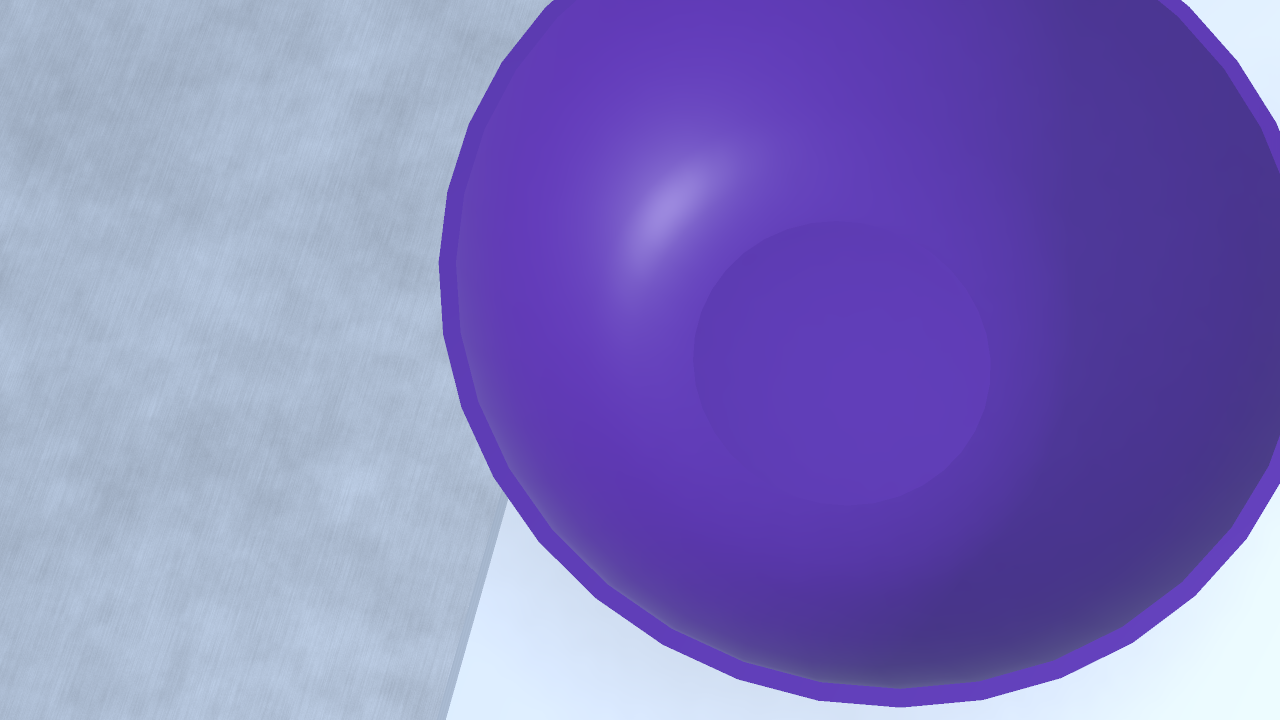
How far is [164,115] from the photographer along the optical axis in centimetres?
135.1

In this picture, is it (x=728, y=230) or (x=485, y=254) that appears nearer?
(x=485, y=254)

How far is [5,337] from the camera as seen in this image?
1298 mm

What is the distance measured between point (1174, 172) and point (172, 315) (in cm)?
106.0

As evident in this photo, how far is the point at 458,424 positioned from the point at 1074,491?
3.155 ft

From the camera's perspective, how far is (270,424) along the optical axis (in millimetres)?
1280

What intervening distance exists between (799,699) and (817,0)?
0.14 meters

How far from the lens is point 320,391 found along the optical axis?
1.29m

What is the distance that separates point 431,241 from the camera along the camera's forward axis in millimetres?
1322

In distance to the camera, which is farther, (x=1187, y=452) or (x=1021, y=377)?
(x=1021, y=377)

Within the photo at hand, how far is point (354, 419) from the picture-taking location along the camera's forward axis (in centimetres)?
128.2

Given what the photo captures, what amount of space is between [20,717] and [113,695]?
2.51 inches

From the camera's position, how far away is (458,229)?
31.0cm

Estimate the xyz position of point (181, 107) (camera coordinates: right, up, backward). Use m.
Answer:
(-0.347, 0.191, -1.353)

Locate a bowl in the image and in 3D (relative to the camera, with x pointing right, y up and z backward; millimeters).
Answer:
(874, 326), at (48, 7, -366)

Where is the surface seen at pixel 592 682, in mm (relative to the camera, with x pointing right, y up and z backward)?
(-9, -63, -348)

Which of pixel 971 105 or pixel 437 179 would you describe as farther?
pixel 437 179

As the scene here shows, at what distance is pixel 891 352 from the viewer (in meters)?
0.36
